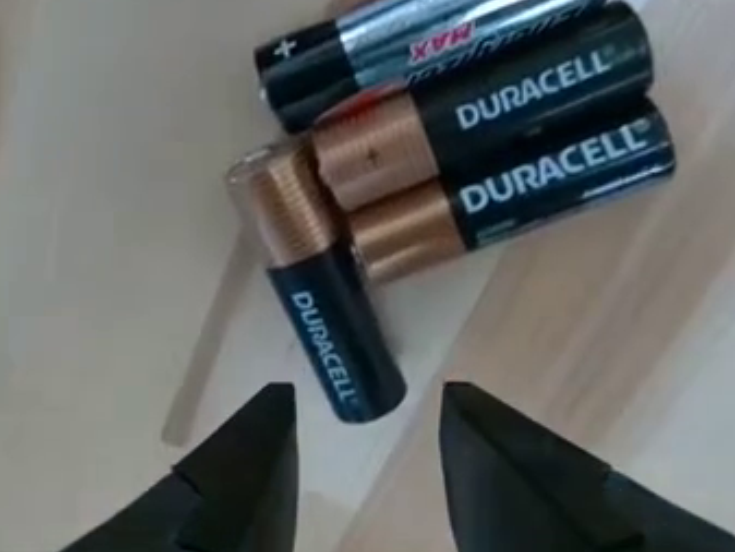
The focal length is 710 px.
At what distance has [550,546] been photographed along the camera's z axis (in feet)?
0.226

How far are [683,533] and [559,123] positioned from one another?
0.062m

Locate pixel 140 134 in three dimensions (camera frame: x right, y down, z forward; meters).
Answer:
(-0.038, -0.024, 0.118)

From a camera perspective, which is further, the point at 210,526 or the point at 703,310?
the point at 703,310

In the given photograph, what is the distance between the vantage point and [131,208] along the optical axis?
0.401 ft

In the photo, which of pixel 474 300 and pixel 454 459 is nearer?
pixel 454 459

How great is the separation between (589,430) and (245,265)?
0.238ft

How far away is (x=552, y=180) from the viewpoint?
0.359ft

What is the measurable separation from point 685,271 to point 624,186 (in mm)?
28

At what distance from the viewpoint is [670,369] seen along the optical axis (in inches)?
5.33

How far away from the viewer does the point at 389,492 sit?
14.4cm

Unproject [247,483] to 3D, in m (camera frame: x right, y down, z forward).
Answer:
(-0.013, 0.021, 0.072)

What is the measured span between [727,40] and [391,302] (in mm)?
66

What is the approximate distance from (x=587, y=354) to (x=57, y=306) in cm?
9.8

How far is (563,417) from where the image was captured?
13.8cm

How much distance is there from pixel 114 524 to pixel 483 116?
74 millimetres

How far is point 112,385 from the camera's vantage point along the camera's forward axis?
135mm

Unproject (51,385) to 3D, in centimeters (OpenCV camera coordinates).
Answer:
(-6.3, 2.2, 13.4)

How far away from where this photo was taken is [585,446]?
141 mm

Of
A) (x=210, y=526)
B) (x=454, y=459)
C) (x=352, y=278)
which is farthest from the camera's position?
(x=352, y=278)

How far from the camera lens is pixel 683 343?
0.133m

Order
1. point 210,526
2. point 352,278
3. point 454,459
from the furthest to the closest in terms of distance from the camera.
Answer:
1. point 352,278
2. point 454,459
3. point 210,526
